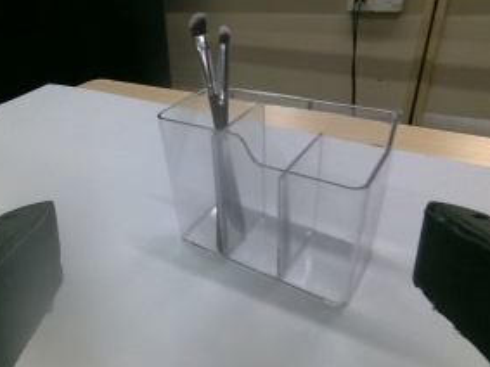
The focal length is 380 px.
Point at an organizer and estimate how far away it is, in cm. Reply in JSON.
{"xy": [276, 177], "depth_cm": 19.8}
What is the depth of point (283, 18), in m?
1.421
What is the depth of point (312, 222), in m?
0.200
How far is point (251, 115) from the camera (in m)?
0.238
